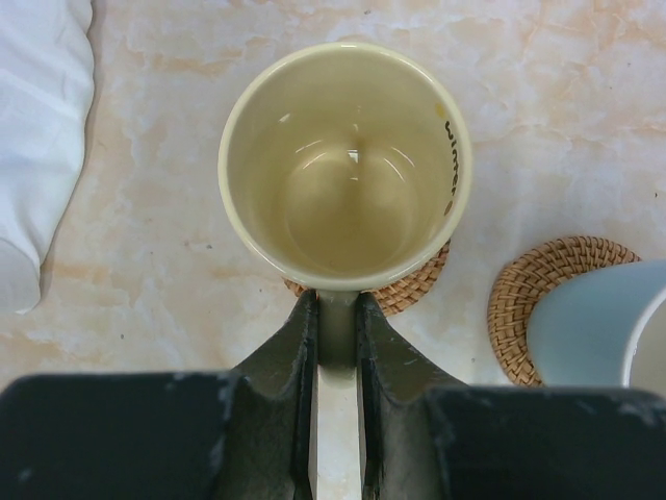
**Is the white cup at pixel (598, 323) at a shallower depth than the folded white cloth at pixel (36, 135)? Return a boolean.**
true

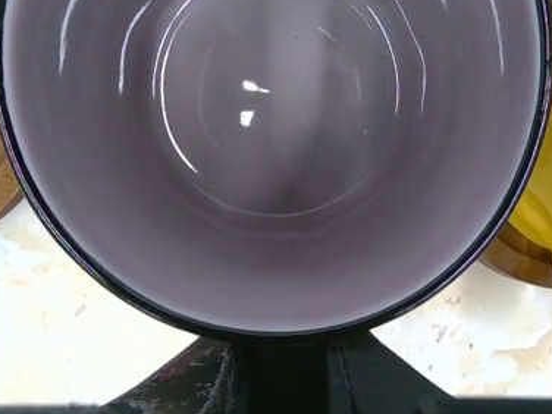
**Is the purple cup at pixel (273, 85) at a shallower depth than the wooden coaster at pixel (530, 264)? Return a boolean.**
true

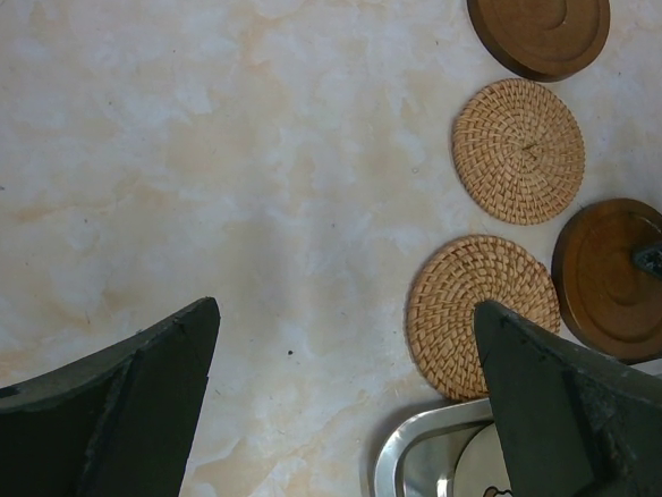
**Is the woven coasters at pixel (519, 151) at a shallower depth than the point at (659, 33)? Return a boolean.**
true

